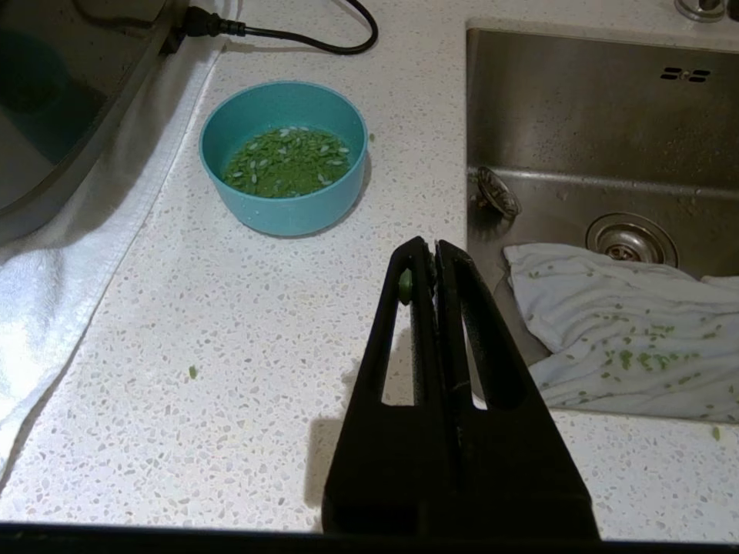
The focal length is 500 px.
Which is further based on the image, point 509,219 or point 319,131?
point 509,219

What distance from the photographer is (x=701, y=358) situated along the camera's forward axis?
0.47 m

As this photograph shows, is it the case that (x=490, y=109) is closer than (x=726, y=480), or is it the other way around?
(x=726, y=480)

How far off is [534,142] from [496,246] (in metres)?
0.13

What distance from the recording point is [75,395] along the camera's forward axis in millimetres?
277

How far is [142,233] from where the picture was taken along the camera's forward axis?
0.33 meters

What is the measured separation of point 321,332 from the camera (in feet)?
0.98

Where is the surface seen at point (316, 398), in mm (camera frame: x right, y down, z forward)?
(-29, 68, 277)

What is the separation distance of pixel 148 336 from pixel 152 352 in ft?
0.04

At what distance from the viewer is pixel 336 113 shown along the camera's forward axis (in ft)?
1.13

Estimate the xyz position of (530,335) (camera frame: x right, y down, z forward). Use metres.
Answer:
(0.162, 0.058, 0.496)

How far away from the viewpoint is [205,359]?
289 millimetres

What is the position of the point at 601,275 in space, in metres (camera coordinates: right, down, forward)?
(0.244, -0.001, 0.514)

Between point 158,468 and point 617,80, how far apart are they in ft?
1.71

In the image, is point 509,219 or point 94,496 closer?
point 94,496

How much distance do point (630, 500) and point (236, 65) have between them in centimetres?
41.6

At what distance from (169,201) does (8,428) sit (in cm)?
16.2

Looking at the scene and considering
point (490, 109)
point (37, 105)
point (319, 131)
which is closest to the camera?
point (37, 105)

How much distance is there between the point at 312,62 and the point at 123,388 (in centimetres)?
29.4

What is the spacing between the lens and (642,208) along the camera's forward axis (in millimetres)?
573

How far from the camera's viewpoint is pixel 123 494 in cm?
25.2

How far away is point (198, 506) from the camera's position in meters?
0.25

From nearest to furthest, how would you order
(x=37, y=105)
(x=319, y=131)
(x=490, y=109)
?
(x=37, y=105)
(x=319, y=131)
(x=490, y=109)
